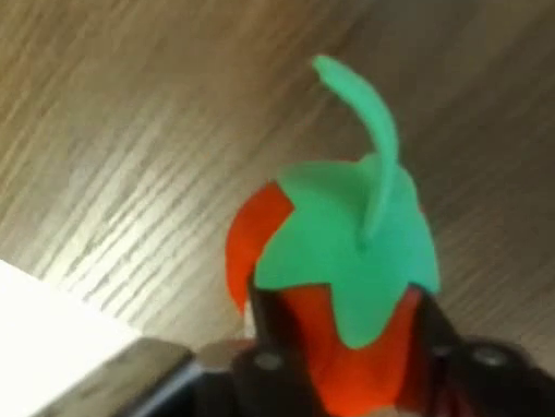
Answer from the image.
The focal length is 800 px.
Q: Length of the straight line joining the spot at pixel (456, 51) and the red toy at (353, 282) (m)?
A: Just about 0.073m.
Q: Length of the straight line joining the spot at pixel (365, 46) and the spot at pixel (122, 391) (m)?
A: Just about 0.111m.
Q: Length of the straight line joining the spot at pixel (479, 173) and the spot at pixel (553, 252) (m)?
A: Just about 0.036m.
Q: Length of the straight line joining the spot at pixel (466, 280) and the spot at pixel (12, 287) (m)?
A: Just about 1.128m.
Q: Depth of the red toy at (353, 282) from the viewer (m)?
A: 0.149m or so.
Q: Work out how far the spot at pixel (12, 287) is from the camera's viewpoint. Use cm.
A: 125.2cm.
